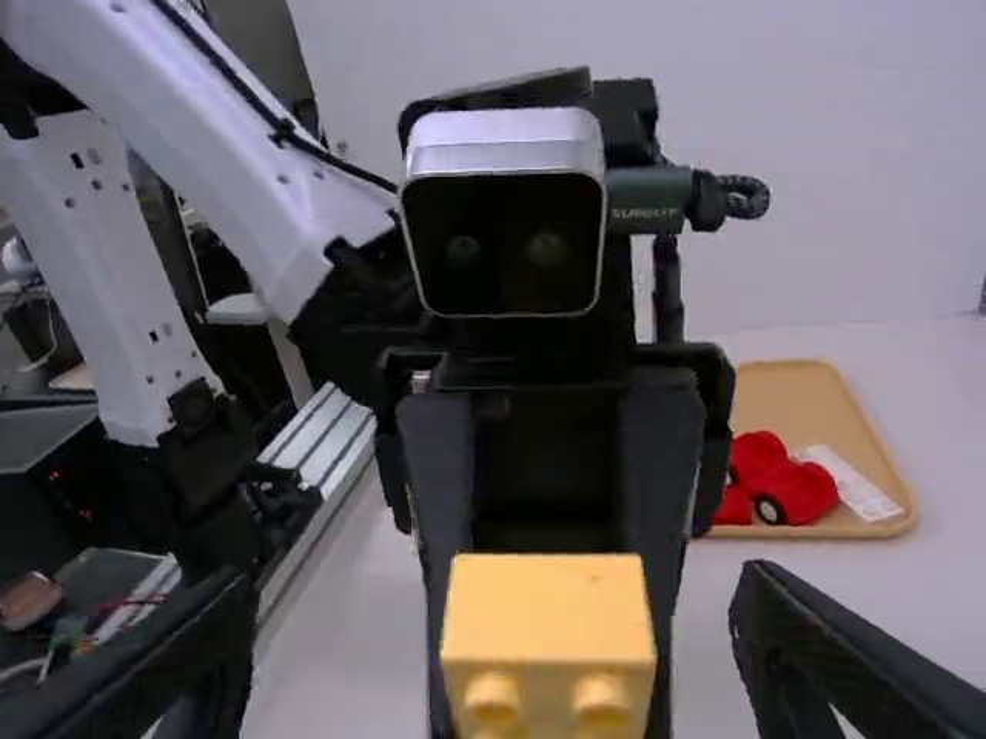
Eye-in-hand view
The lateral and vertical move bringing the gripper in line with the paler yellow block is 0.3 in to the right and 0.0 in down.
